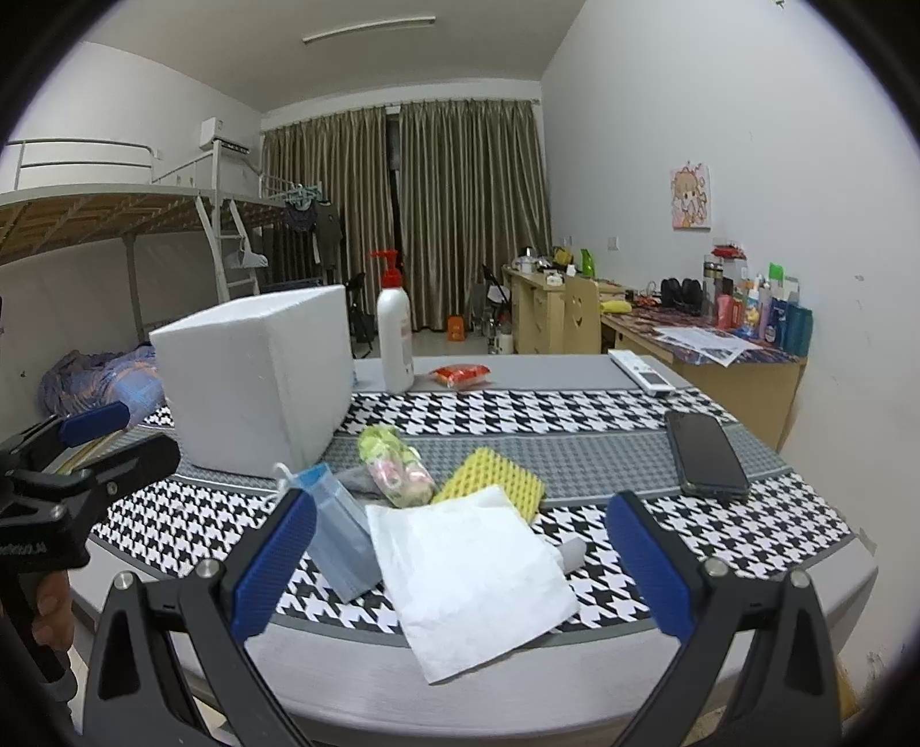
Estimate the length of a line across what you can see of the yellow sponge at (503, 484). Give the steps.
Actual size ≈ 7.6 cm
Edges: (453, 473), (544, 493)
Size in the image = √((544 - 453)² + (493 - 473)²) = 93 px
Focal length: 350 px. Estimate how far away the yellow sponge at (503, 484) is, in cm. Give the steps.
Distance = focal length · actual size / size in the image = 350 · 7.6 / 93 = 28.6 cm
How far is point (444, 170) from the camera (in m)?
3.344
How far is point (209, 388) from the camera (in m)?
0.271
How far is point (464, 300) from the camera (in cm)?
389.6
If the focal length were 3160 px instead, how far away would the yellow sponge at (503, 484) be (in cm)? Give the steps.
Distance = focal length · actual size / size in the image = 3160 · 7.6 / 93 = 258.2 cm
